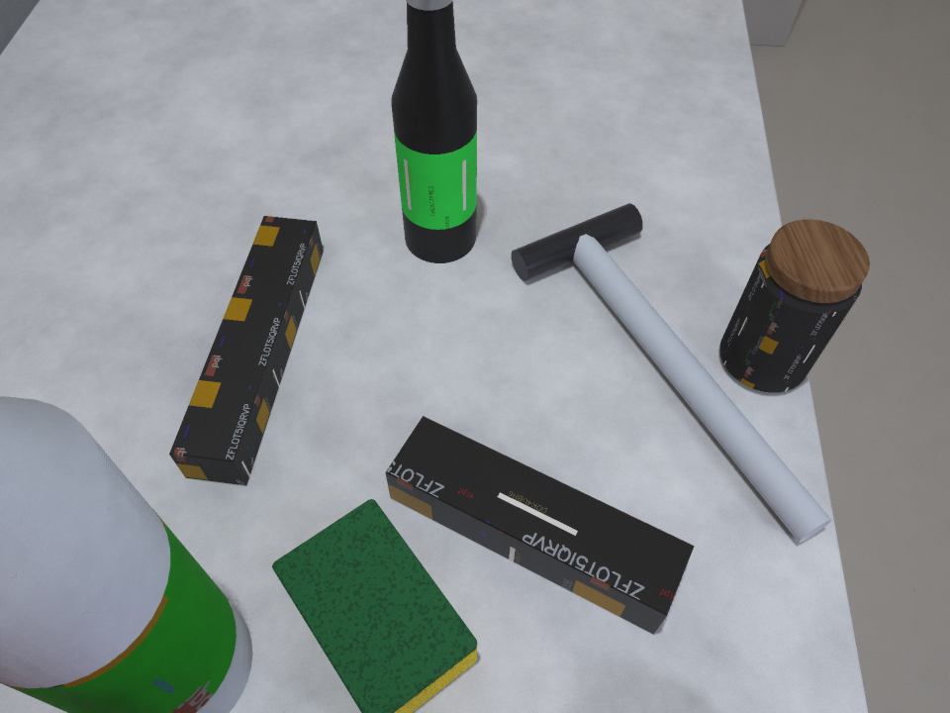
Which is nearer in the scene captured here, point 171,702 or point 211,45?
point 171,702

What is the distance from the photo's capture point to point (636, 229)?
2.106ft

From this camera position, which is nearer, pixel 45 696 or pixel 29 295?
pixel 45 696

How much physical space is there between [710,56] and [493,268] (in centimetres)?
36.4

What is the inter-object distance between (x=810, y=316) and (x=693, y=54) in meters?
0.42

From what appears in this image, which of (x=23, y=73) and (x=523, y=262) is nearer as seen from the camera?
(x=523, y=262)

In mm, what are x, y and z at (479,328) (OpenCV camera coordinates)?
(3, -22, 603)

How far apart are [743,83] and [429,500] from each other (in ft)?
1.80

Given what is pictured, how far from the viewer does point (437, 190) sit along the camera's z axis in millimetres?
574

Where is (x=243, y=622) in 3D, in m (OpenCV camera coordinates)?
(-0.139, 0.159, 0.468)

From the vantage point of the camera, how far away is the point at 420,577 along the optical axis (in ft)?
1.49

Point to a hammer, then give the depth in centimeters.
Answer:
[673,358], 56.0 centimeters

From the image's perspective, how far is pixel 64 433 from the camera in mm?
275

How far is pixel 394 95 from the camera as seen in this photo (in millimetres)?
534

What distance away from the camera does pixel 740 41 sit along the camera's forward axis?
815mm

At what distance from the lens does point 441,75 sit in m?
0.51

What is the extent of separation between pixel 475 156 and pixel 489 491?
24.9cm

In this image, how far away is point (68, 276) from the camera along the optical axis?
2.069 ft
